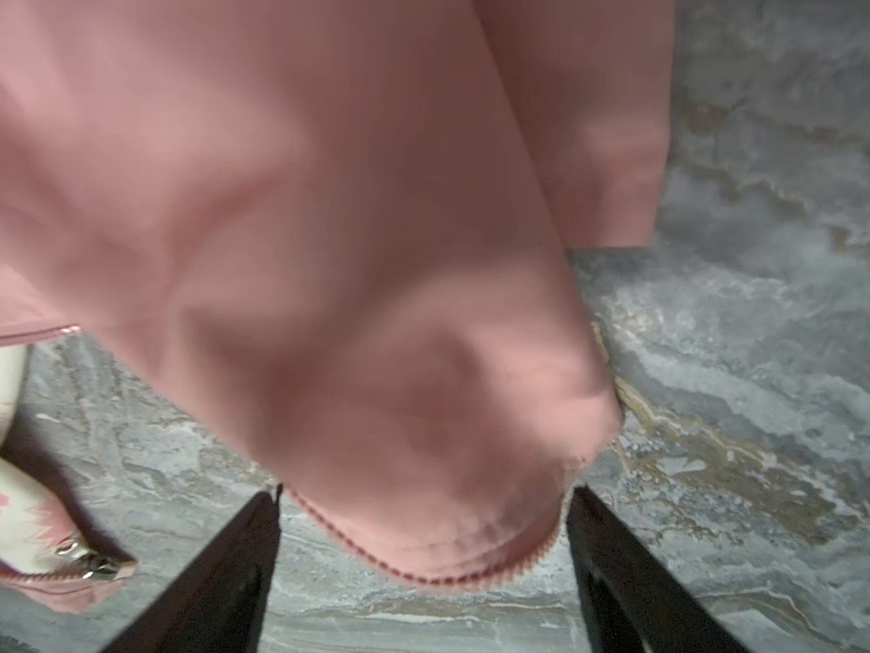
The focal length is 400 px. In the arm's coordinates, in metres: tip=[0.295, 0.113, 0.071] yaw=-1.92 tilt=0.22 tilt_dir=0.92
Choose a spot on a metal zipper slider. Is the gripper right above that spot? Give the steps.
Metal zipper slider: pixel (87, 557)
Going straight down, the gripper lands at: (453, 362)
Offset right in the image ≈ -0.228 m
Offset up in the image ≈ -0.164 m
Image right, in the arm's axes = (cos(yaw), sin(yaw)) = (cos(-1.92), sin(-1.92)) = (-0.342, -0.940)
Image up, in the arm's axes = (-sin(yaw), cos(yaw)) = (0.940, -0.342)
Move = offset right × image right + offset up × image up = -0.228 × (-0.342, -0.940) + (-0.164) × (0.940, -0.342) = (-0.076, 0.270) m
Target = tip + move = (0.295, 0.113) + (-0.076, 0.270) = (0.219, 0.383) m
Length of the move = √((-0.076)² + 0.270²) = 0.280 m
Lined up (within 0.02 m)? 0.280 ≥ 0.02, so no
